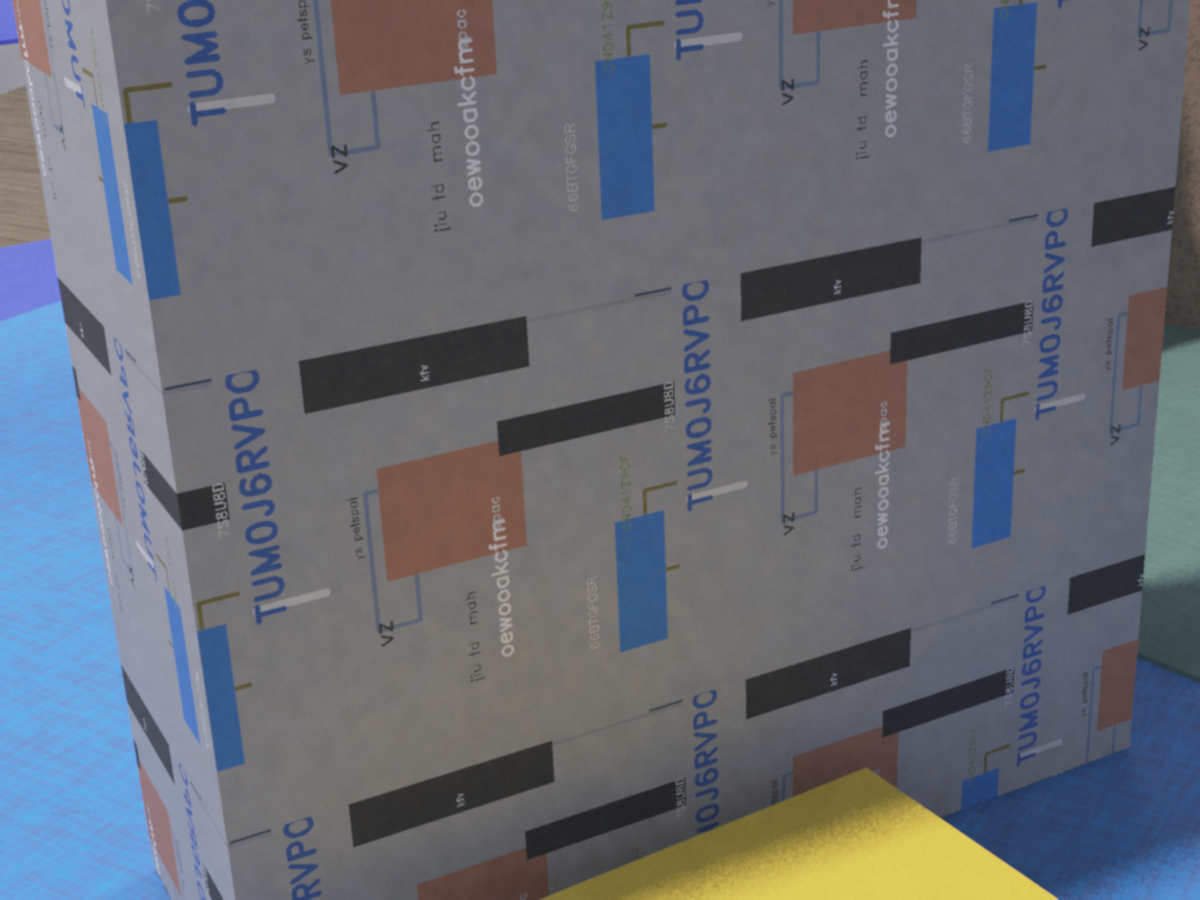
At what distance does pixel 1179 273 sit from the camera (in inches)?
21.67

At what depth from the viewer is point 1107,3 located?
0.893 feet

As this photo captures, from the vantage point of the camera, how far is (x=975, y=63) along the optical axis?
264 millimetres

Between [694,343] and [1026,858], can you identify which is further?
[1026,858]

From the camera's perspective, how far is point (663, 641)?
0.270 meters

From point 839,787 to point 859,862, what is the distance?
0.020 meters

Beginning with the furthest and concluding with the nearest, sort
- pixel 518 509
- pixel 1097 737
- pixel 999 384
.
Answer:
pixel 1097 737, pixel 999 384, pixel 518 509

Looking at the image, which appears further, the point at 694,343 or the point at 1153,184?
the point at 1153,184

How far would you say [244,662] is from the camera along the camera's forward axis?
0.237m

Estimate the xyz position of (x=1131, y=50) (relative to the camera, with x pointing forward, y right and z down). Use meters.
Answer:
(0.277, 0.084, -0.063)

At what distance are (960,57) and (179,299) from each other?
0.121 metres

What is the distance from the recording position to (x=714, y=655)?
27.6 cm

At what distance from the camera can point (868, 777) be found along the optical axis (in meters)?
0.279

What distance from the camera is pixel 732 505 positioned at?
268mm

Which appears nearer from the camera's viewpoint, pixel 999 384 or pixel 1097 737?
pixel 999 384

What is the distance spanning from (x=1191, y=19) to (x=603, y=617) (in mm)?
348

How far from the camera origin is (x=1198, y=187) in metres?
0.538

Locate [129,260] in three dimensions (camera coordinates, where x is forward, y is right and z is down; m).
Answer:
(0.220, -0.059, -0.024)

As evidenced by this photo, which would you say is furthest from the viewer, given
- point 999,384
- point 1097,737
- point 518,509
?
point 1097,737

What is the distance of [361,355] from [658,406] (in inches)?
1.87

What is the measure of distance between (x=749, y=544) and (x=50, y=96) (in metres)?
0.121

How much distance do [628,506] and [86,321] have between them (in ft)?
0.273

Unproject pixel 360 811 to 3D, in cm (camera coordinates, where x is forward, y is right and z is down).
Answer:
(25.4, -3.4, 5.2)
